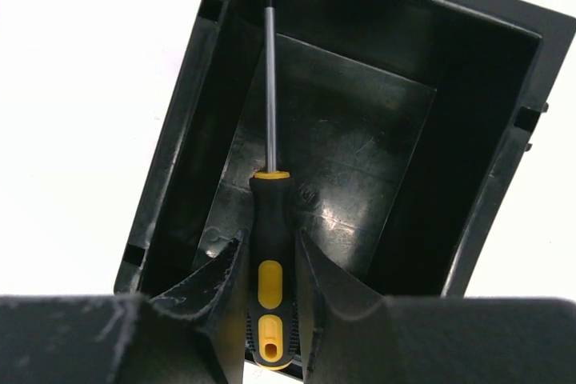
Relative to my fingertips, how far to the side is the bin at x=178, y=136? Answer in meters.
Left by 0.033 m
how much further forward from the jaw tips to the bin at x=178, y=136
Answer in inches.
Approximately 0.4 in
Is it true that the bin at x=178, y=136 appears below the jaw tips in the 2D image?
No
